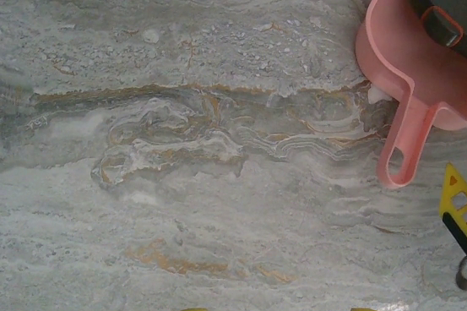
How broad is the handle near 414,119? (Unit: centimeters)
approx. 2.5cm

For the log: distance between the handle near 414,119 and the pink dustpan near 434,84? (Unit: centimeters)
approx. 4.3cm

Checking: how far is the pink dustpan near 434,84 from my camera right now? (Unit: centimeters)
approx. 26.1cm

